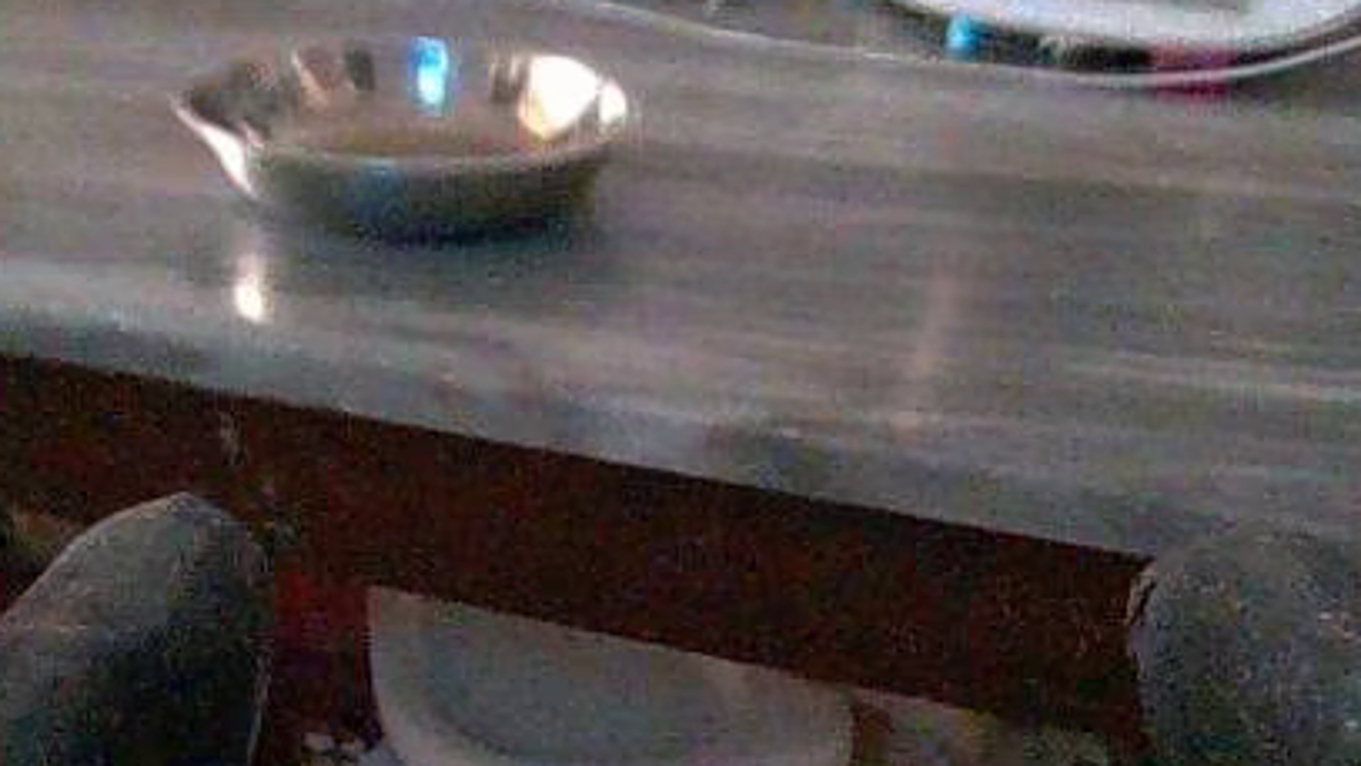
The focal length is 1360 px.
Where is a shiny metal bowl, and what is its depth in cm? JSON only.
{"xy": [376, 135], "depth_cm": 43.8}
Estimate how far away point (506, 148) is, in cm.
43.5
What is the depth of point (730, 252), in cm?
39.3
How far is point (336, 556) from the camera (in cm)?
36.9
